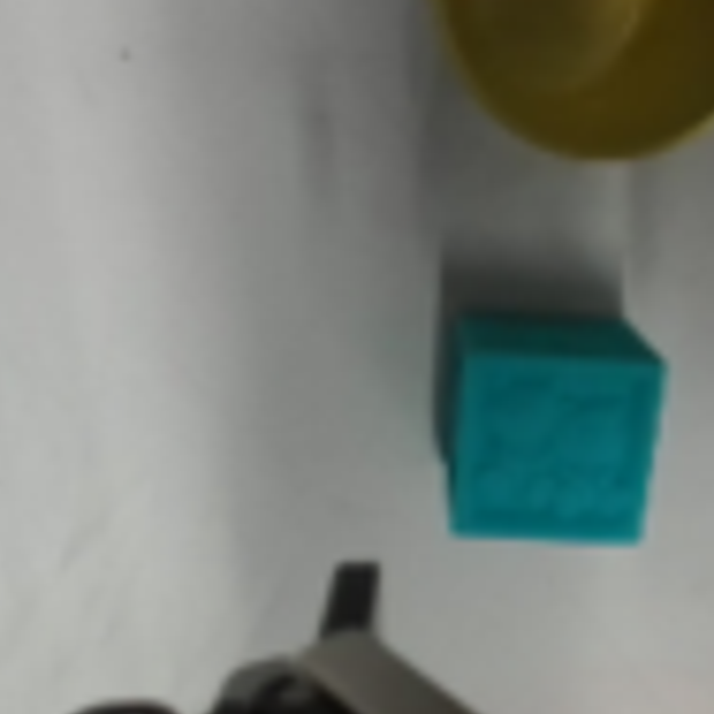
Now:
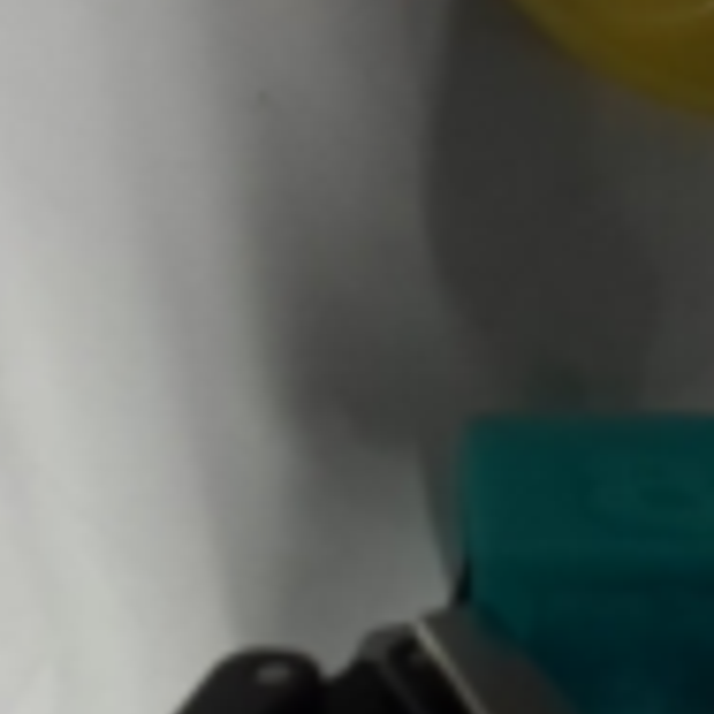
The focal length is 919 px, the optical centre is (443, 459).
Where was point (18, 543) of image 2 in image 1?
[139, 386]
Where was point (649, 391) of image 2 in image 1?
[541, 304]
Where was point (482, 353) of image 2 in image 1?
[441, 276]
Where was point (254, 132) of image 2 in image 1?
[310, 134]
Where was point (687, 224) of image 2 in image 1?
[566, 203]
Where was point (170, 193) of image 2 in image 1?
[256, 167]
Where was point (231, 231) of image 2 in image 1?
[292, 192]
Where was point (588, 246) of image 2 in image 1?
[507, 214]
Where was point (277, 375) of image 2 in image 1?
[313, 284]
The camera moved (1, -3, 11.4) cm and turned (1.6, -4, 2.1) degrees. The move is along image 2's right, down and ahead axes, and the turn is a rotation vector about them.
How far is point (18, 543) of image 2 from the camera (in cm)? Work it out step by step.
In image 1: (139, 386)
Lens distortion: small
Without the rotation = (139, 386) rotated by (-1.6, 4, -2.1) degrees = (207, 423)
Parallax in x = 207 - 18 = 189 px
Pixels from centre = 207 - 443 = -236 px
Depth = (focal length * move right - pixels from centre * move ahead) / parallax = (919 * 1 - (-236) * 11.4) / 189 = (919 - (-2690.4)) / 189 = 3609.4 / 189 = 19.1 cm
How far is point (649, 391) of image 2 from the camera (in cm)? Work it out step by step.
In image 1: (541, 304)
Lens distortion: small
Without the rotation = (541, 304) rotated by (-1.6, 4, -2.1) degrees = (601, 324)
Parallax in y = 324 - 391 = -67 px
Pixels from centre = 324 - 459 = -135 px
Depth = (focal length * move down - pixels from centre * move ahead) / parallax = (919 * (-3) - (-135) * 11.4) / (-67) = (-2757 - (-1539)) / (-67) = -1218 / (-67) = 18.2 cm
